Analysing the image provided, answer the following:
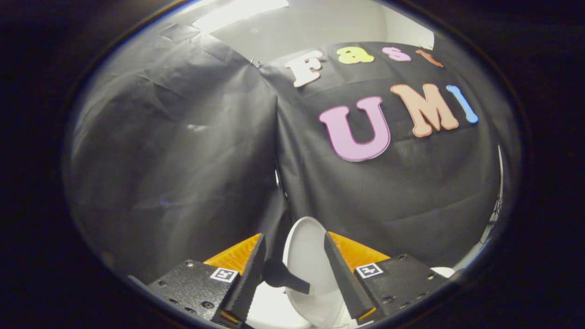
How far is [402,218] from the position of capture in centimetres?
43.3

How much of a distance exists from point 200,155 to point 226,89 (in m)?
0.438

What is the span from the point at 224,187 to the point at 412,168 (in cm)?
69.7

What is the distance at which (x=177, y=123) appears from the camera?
0.353 meters

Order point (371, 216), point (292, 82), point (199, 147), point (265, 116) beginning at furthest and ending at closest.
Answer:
point (292, 82), point (265, 116), point (371, 216), point (199, 147)

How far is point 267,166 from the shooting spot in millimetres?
606

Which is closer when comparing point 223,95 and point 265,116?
point 223,95

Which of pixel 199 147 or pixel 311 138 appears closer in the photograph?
pixel 199 147

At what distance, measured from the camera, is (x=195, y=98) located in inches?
17.08

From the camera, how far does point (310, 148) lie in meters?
0.682

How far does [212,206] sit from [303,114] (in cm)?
65.9

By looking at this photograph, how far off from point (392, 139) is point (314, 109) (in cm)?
42.9

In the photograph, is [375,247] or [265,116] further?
[265,116]

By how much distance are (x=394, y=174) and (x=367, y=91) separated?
1.639ft

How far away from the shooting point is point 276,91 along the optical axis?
88.2 cm

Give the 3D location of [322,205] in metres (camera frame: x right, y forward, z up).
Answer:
(0.126, 0.594, -0.198)

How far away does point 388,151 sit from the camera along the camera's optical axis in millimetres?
520

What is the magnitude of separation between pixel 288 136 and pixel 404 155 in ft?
1.816

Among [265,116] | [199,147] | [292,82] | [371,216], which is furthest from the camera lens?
[292,82]

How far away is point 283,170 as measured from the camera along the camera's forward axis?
67.4 cm

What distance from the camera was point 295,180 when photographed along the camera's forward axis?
2.120 ft

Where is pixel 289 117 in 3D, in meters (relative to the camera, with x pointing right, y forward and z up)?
(-0.017, 0.772, 0.290)

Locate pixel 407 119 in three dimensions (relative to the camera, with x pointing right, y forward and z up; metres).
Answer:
(0.524, 0.495, 0.242)
